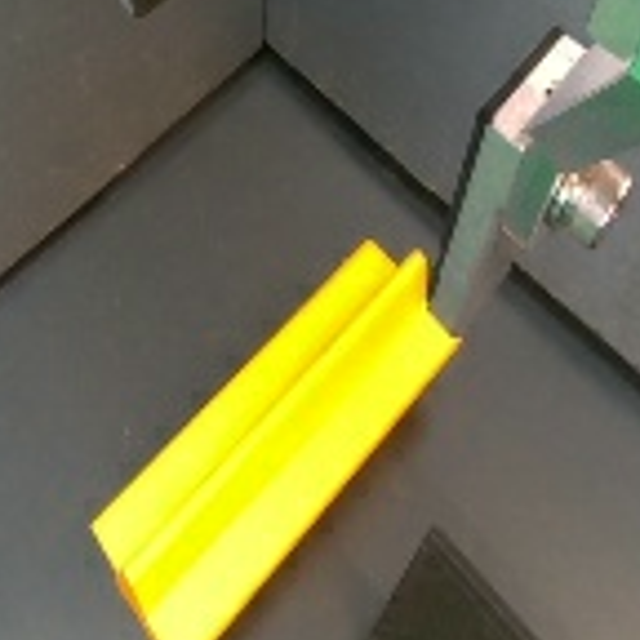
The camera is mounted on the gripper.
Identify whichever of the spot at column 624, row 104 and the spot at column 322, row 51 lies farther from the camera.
The more distant is the spot at column 322, row 51.

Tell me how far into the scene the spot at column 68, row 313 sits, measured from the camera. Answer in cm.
32 cm or so.

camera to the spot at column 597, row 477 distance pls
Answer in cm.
Roughly 32 cm from the viewpoint.

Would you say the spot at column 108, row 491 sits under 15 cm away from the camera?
no

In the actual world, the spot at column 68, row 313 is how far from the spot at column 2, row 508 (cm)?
Roughly 8 cm.

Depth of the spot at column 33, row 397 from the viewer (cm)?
Roughly 31 cm from the viewpoint.

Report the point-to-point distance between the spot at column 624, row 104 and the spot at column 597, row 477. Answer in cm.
About 24 cm apart.

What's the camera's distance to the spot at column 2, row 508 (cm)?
Roughly 28 cm.

